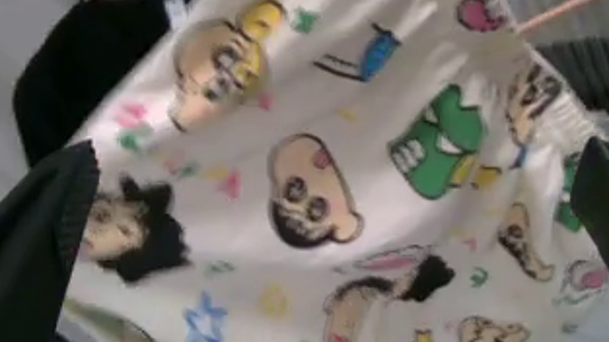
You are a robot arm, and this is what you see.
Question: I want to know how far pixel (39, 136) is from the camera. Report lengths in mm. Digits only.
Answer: 776

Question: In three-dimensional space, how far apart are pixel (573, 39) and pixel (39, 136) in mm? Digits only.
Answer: 1066

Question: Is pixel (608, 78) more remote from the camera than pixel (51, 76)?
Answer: Yes

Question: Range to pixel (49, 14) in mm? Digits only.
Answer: 1067

